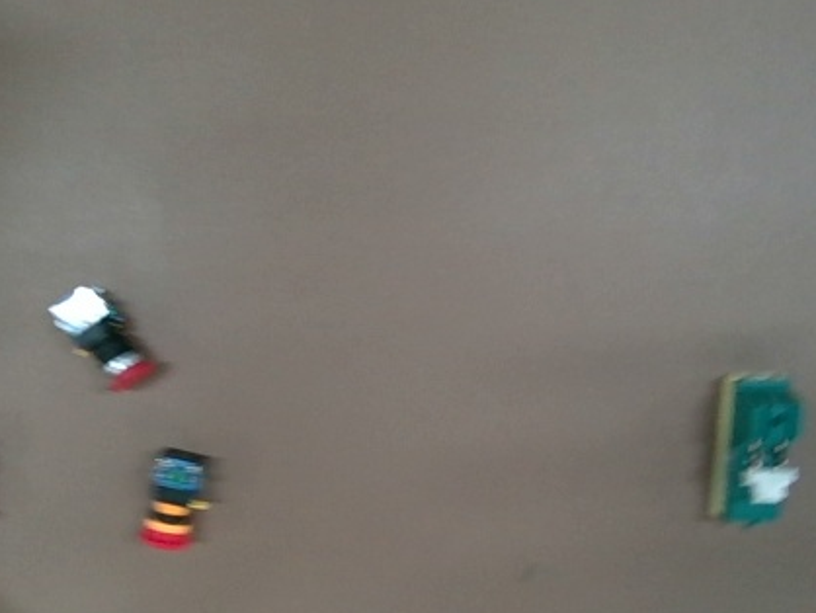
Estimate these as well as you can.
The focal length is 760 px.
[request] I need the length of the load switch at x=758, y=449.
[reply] 12.6 cm.
